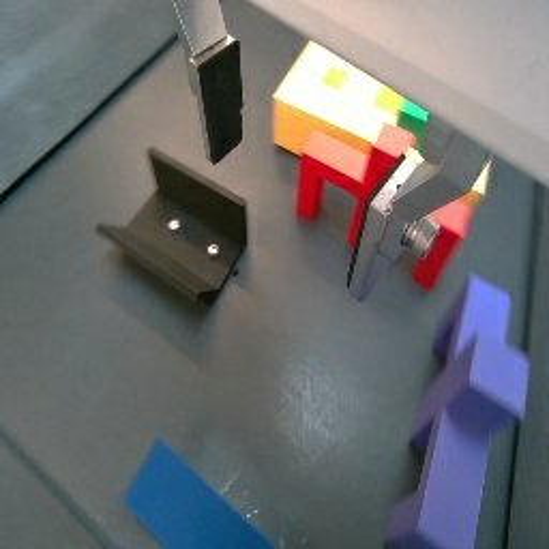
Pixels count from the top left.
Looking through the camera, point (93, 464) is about 26.6 centimetres away.
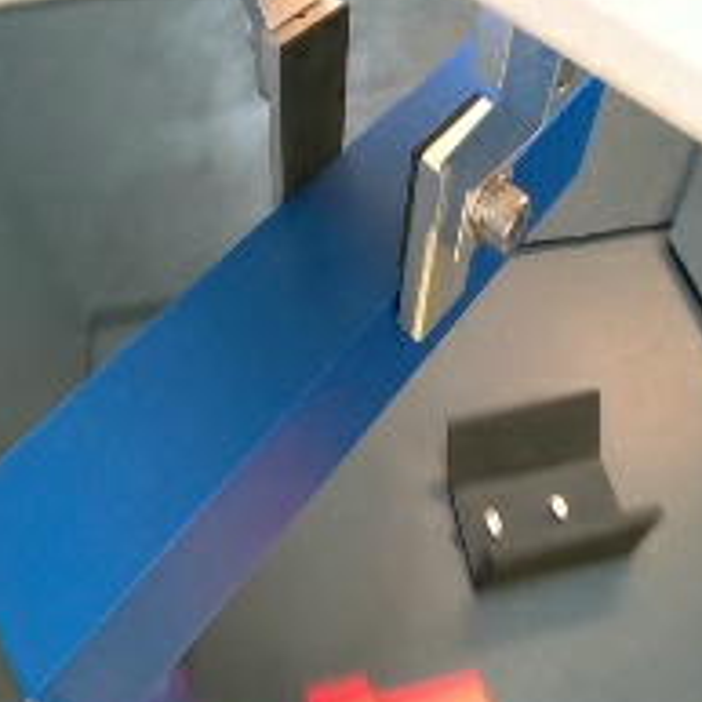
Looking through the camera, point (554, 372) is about 48.7 centimetres away.
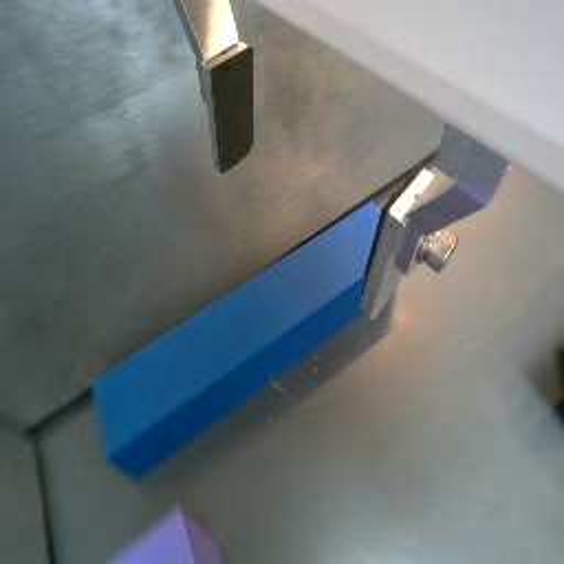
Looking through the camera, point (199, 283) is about 24.5 centimetres away.
